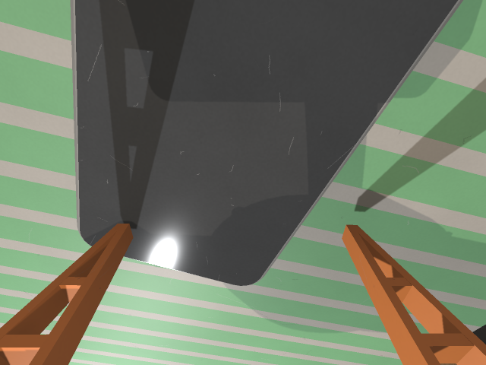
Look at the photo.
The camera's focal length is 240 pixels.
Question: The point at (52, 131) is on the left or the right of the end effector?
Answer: left

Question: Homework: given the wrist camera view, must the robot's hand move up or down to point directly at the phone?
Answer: up

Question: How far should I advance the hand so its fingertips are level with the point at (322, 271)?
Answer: 0.8 cm

